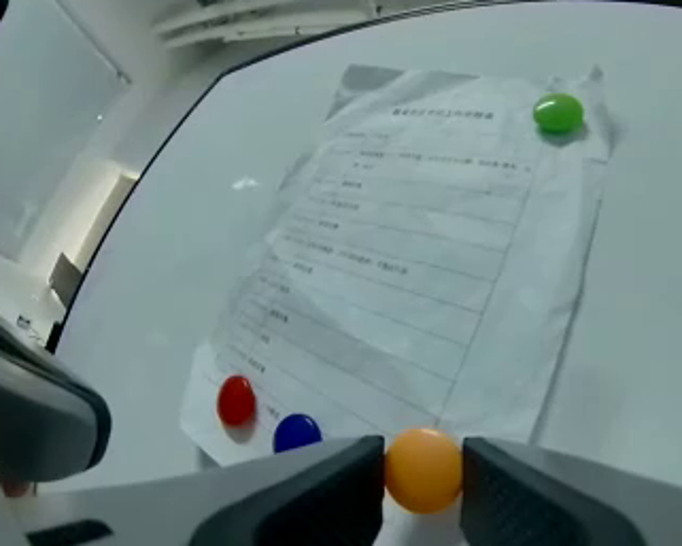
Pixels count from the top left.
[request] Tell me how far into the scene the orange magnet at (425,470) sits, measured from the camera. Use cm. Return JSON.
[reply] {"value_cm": 10.3}
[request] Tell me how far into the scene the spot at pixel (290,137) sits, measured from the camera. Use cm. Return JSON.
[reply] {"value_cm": 29.9}
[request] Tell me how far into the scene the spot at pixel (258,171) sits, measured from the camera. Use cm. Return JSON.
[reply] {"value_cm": 30.0}
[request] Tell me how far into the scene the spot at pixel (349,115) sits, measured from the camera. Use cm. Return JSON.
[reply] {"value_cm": 24.4}
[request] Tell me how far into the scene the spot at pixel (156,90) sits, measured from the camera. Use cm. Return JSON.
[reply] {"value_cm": 242.5}
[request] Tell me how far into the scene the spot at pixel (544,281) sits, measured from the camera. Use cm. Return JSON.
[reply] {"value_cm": 11.9}
